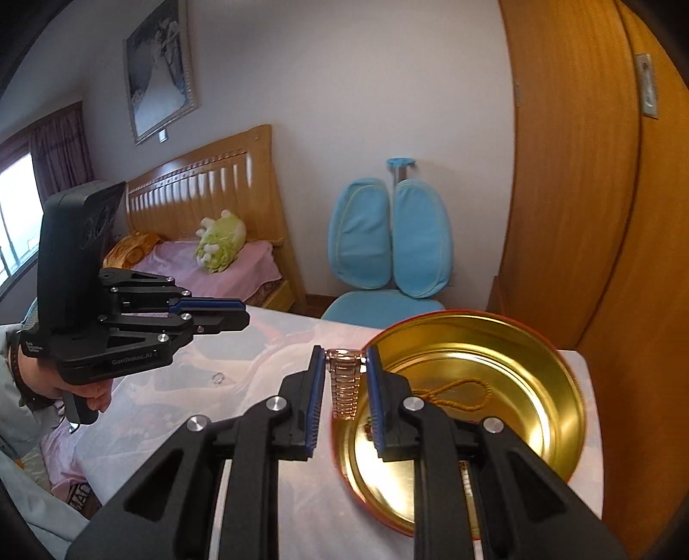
1. How far away from the viewer does the point at column 535, row 377 sit?
about 26.5 centimetres
2. Compare the point at column 277, row 73 with the point at column 144, row 290: which one is closer to the camera?
the point at column 144, row 290
3. Along the viewing direction, how far away is the point at column 250, row 434?
about 6.3 centimetres
4. how far away is the point at column 235, row 116 from the camera in this shot
about 107.1 centimetres
5. Give me the range from the camera to the point at column 218, row 283.
about 101.8 centimetres
6. If I'm looking through this camera, how far away is the point at column 251, row 163?
about 113.7 centimetres
7. What is the distance between the point at column 144, row 290 and the point at column 535, row 377, measured point to point?
about 43.0 centimetres
8. Based on this photo, what's the distance between the point at column 250, row 434 and the point at column 235, row 116?
about 148.0 centimetres
